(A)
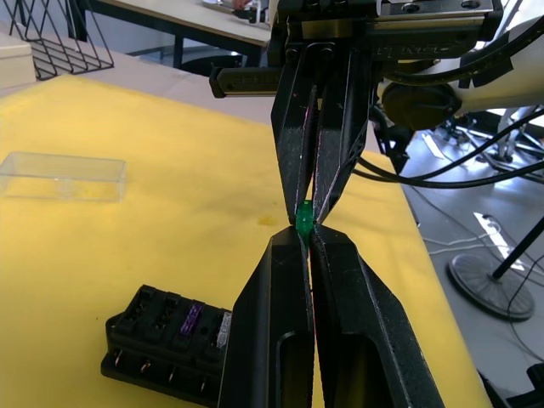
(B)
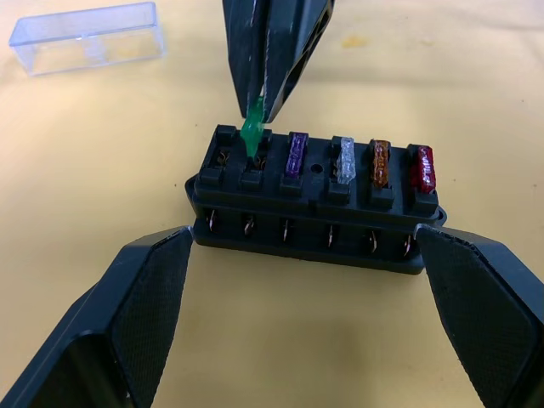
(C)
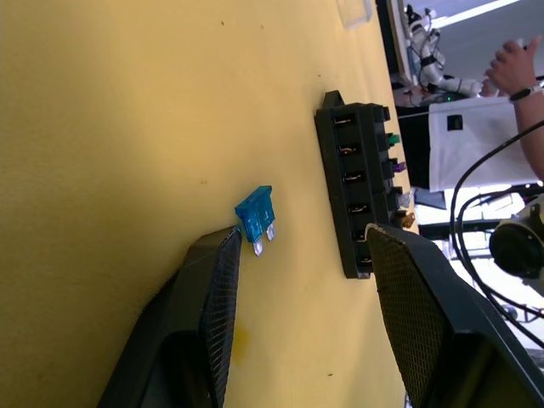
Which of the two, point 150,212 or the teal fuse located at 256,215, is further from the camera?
teal fuse located at 256,215

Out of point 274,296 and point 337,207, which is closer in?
point 274,296

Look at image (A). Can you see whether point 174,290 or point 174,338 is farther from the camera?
point 174,290

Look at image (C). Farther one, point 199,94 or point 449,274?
point 199,94

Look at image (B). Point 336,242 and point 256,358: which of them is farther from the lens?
point 336,242

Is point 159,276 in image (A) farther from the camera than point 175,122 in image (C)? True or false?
true

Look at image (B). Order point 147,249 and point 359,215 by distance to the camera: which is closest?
point 147,249

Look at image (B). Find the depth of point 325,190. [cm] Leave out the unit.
12.6

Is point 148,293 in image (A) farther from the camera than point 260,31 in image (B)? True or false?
true

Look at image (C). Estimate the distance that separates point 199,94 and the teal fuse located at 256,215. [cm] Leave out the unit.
4.0

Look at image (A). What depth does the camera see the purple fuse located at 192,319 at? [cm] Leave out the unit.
17.9

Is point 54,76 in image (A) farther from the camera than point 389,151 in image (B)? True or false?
true

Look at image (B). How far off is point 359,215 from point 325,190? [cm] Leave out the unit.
1.6

